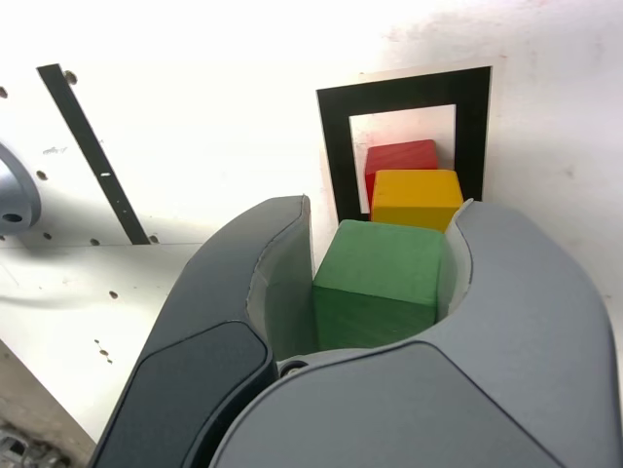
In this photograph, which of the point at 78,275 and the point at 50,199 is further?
the point at 78,275

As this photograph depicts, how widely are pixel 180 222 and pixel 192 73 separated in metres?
0.12

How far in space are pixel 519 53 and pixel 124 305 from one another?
1.307ft

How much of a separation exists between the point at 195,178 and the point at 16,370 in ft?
9.51

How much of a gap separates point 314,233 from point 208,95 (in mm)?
122

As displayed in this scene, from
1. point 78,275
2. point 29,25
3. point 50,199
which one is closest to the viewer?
point 29,25

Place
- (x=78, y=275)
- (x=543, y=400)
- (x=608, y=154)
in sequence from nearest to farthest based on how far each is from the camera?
(x=543, y=400) < (x=608, y=154) < (x=78, y=275)

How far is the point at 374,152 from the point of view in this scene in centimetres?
23.4

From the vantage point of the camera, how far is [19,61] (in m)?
0.26

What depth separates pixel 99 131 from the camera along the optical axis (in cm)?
27.7

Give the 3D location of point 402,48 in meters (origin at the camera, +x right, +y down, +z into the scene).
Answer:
(0.051, -0.102, 0.206)

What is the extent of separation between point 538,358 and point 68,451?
375.5 centimetres

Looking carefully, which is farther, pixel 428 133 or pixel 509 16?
pixel 428 133

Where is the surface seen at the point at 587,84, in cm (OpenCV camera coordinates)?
(14.7, -7.9, 19.9)

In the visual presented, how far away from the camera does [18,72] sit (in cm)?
26.3

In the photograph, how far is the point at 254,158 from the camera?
26.4cm

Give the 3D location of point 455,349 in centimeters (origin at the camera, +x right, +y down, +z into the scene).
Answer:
(2.4, 1.8, 6.1)

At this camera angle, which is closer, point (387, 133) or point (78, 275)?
point (387, 133)

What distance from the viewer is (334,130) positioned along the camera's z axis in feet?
0.79

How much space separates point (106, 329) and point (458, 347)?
45.1 cm

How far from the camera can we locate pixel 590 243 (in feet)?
0.82

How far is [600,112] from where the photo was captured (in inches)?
8.07

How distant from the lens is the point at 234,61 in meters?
0.23
